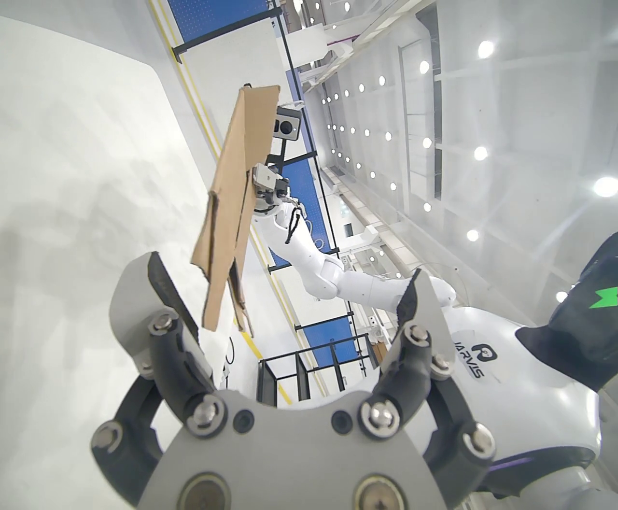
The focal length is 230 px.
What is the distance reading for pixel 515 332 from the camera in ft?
1.251

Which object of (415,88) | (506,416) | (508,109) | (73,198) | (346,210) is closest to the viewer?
(73,198)

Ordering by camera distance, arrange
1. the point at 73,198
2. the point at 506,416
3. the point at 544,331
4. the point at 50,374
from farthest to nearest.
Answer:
the point at 544,331 → the point at 506,416 → the point at 73,198 → the point at 50,374

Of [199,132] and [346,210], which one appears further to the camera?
[346,210]

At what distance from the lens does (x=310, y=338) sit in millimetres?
3887

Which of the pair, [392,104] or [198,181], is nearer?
[198,181]

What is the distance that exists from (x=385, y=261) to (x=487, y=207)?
2.587m

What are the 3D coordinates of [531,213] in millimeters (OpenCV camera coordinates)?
(2888, -556, 2647)

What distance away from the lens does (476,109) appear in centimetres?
282.3

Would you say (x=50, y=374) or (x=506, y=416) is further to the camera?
(x=506, y=416)

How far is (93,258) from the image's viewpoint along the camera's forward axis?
10.00 inches

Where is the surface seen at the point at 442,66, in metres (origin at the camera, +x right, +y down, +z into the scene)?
(2.034, -2.654, 2.984)

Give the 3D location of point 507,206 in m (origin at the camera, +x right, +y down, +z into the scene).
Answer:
(2.813, -0.699, 2.919)

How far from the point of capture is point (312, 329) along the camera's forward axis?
3870 millimetres

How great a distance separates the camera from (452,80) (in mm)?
2973

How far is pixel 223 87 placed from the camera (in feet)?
8.206

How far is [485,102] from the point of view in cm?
265.7

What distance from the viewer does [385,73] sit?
13.778 ft

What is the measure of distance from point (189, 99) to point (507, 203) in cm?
410.9

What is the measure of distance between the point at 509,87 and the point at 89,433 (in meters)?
3.922

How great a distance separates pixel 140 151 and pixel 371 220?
5.917 metres

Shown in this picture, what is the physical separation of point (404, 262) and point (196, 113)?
4.842 meters

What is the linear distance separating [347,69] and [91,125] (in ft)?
22.247
